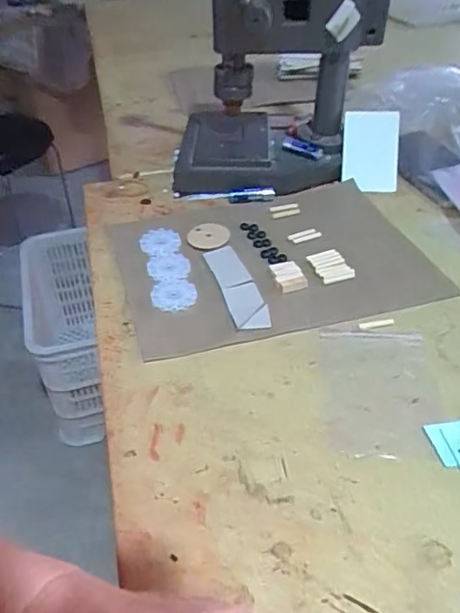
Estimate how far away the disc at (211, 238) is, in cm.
53.4
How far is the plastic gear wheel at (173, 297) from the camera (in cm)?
46.7
